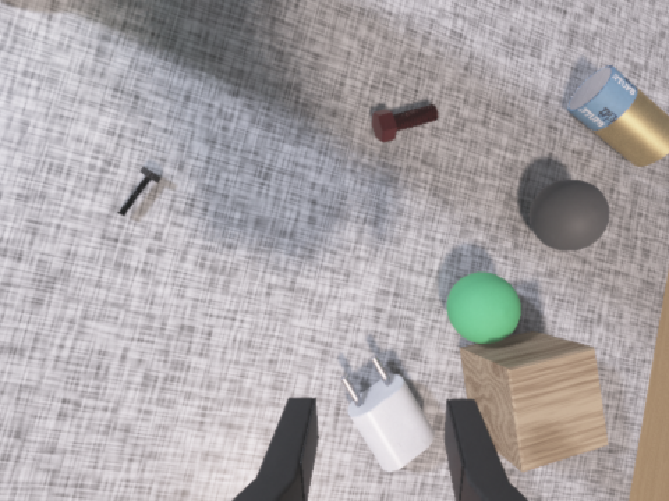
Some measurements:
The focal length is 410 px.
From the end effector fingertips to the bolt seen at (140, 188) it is 0.159 m.
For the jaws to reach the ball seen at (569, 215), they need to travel 0.103 m to the right, 0.039 m up and 0.115 m forward.
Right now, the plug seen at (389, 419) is 0.083 m from the gripper tips.
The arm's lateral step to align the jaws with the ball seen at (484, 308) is 0.053 m to the right.
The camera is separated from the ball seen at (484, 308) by 0.211 m.
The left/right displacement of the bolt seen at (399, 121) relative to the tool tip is 0.009 m to the right.
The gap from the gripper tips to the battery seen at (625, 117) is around 0.232 m.
